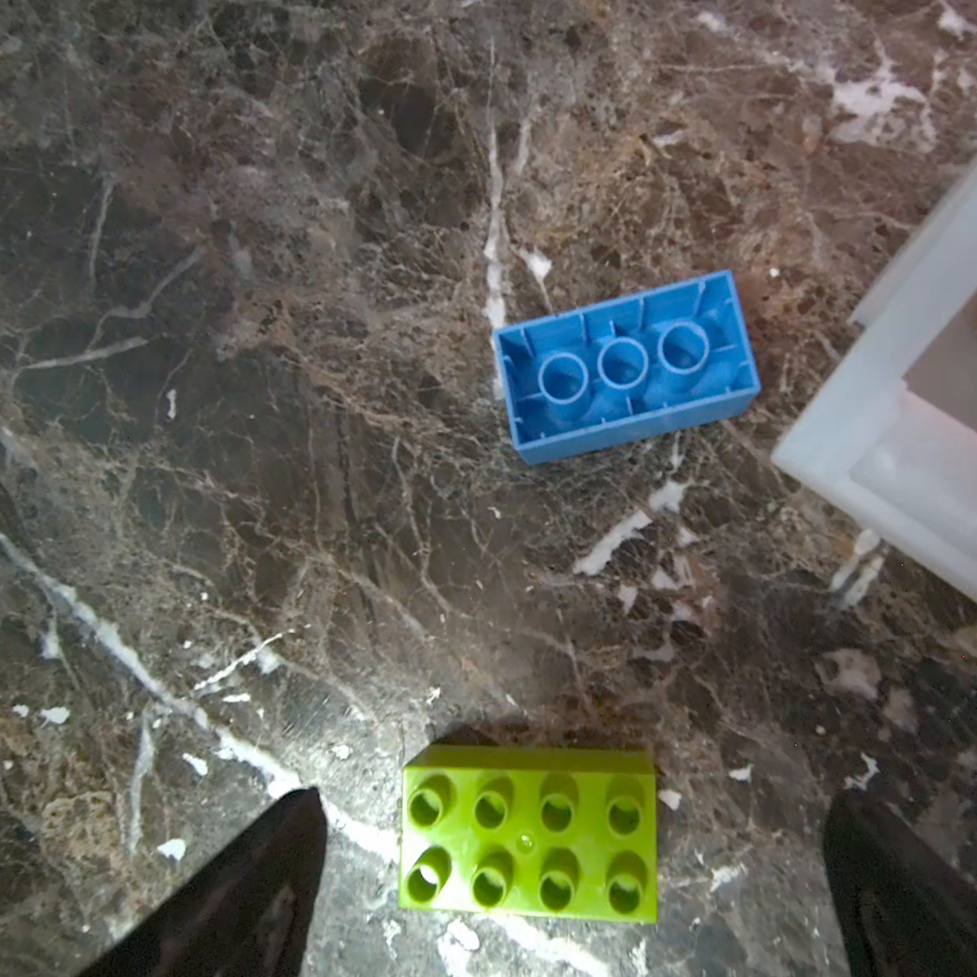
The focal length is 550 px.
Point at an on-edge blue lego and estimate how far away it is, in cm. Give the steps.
Location: (633, 368)
Endpoints: (507, 401), (748, 338)
Span in the image = √((748 − 507)² + (401 − 338)²) = 249 px
True span ≈ 6.4 cm
Depth = focal length × true span / span in the image = 550 × 6.4 / 249 = 14.1 cm
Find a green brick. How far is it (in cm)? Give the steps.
Location: (530, 829)
Endpoints: (403, 829), (655, 837)
Span in the image = √((655 − 403)² + (837 − 829)²) = 252 px
True span ≈ 6.2 cm
Depth = focal length × true span / span in the image = 550 × 6.2 / 252 = 13.5 cm
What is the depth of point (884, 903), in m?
0.07
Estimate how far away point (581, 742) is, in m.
0.15
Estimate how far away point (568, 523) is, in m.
0.16
